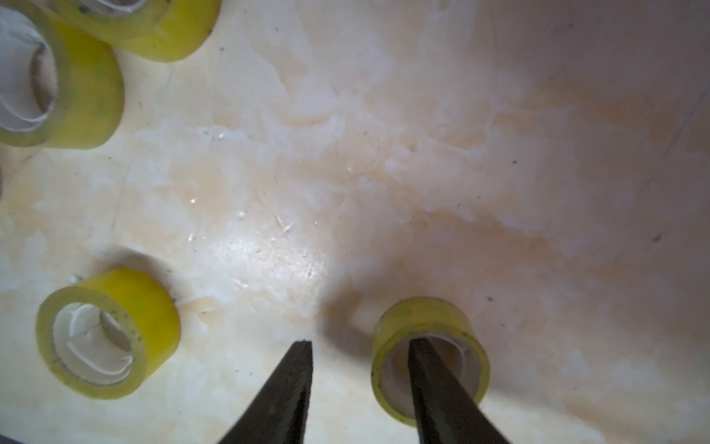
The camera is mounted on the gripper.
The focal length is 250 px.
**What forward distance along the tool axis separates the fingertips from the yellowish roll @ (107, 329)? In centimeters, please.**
1.9

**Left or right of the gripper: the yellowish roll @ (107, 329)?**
left

